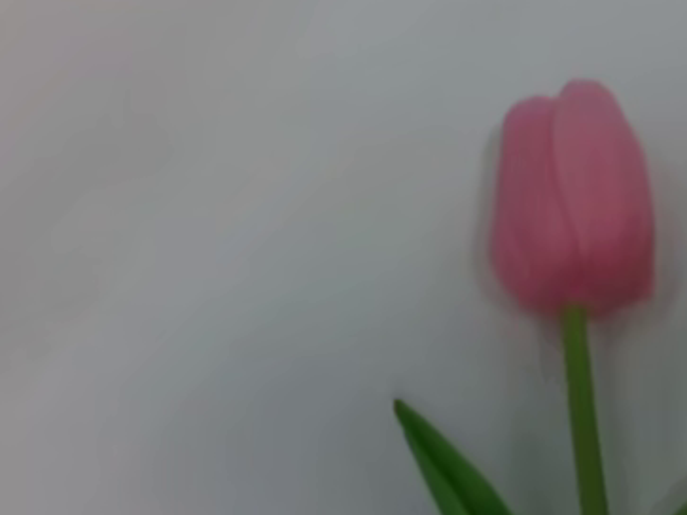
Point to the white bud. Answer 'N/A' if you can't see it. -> N/A
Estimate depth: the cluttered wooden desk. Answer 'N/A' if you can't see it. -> N/A
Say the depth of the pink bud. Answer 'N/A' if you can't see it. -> 22.7 cm
